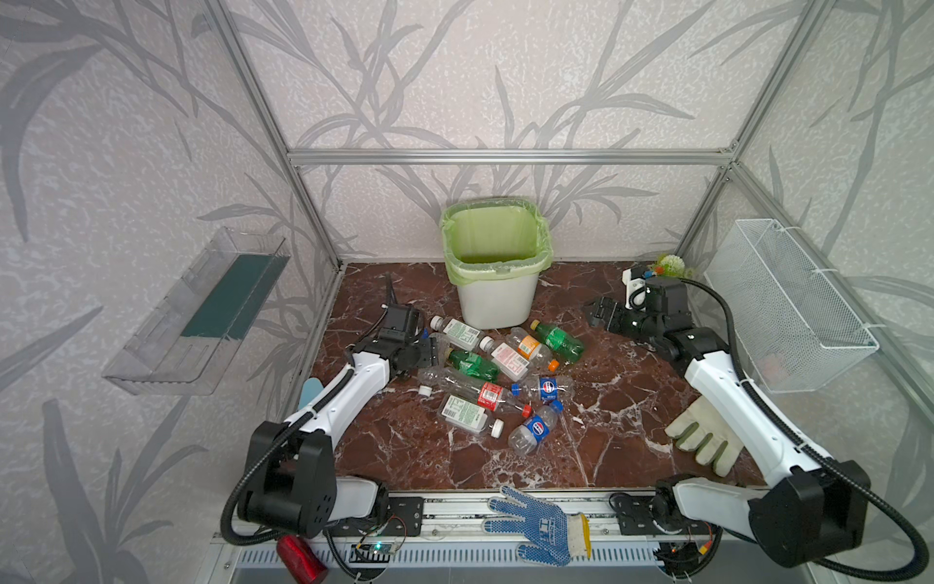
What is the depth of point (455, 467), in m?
0.818
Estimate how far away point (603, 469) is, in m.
0.819
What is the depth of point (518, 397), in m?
0.917
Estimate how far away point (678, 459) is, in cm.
83.4
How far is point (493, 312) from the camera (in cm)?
103.5
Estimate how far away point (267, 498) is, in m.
0.423
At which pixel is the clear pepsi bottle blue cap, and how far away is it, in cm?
(534, 430), 81.9 cm
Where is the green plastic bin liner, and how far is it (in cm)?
(481, 238), 105.3 cm
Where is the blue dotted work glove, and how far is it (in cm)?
(553, 536), 72.4 cm
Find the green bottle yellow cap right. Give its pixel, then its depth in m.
(568, 348), 0.965 m
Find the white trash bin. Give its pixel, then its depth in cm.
(492, 304), 101.1 cm
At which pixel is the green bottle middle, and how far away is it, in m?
(473, 364), 0.942 m
